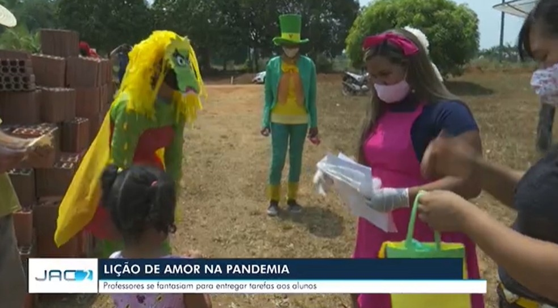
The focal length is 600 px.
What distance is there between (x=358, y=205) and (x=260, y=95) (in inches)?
625

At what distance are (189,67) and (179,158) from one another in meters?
0.45

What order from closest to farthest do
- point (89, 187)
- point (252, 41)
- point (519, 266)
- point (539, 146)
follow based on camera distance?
point (519, 266)
point (539, 146)
point (89, 187)
point (252, 41)

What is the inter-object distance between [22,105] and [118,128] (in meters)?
1.07

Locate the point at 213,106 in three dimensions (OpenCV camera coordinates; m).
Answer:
(-1.66, -1.19, 15.13)

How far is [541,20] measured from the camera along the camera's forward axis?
1.38 m

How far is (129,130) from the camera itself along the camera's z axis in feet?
8.91

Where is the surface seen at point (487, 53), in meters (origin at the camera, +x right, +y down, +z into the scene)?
(13.40, -6.47, 38.28)

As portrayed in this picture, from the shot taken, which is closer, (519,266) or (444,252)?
(519,266)

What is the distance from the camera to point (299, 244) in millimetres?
4562

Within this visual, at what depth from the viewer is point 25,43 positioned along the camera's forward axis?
9570 millimetres

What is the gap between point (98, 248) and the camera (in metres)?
4.03

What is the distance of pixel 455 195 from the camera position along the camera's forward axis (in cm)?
140

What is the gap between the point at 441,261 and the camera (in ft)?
5.57

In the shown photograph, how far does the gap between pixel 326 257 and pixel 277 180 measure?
109 centimetres

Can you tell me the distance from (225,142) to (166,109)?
671cm

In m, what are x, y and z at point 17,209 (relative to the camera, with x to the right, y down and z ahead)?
(-1.02, 0.21, 2.32)

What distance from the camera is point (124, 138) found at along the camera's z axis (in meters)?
2.71

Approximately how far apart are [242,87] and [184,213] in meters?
15.4

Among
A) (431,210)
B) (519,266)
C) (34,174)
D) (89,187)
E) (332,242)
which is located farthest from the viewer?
(332,242)

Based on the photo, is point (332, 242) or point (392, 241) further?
point (332, 242)

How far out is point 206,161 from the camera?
7.88 metres

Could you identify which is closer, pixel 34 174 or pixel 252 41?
pixel 34 174
